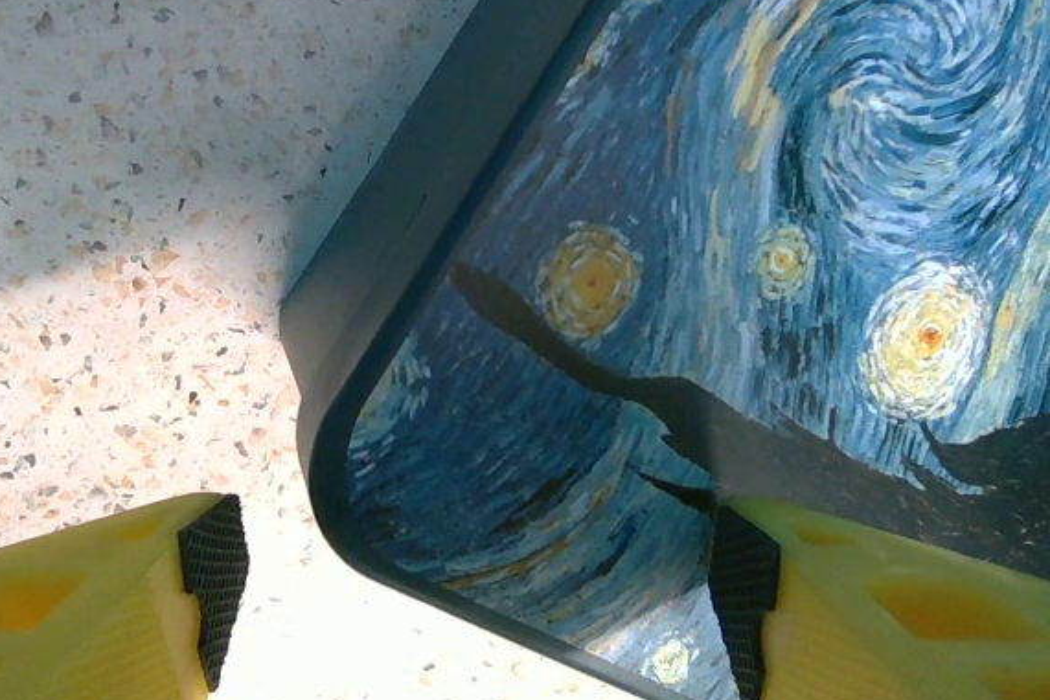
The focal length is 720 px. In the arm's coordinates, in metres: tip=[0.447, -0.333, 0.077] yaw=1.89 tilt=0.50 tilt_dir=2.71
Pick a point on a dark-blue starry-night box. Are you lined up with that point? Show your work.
Dark-blue starry-night box: at (758, 197)
Going straight down, the gripper lands at: (471, 531)
Offset right in the picture ≈ 0.031 m
Offset up in the picture ≈ 0.043 m
Picture right, in the arm's axes = (cos(yaw), sin(yaw)) = (cos(1.89), sin(1.89)) = (-0.314, 0.949)
Picture up, in the arm's axes = (-sin(yaw), cos(yaw)) = (-0.949, -0.314)
Move = offset right * picture right + offset up * picture up = 0.031 * (-0.314, 0.949) + 0.043 * (-0.949, -0.314) = (-0.051, 0.016) m
New position = tip + move = (0.447, -0.333) + (-0.051, 0.016) = (0.396, -0.317) m
Distance to move = sqrt((-0.051)^2 + 0.016^2) = 0.053 m
Lined up (within 0.02 m)? 0.053 >= 0.02, so no
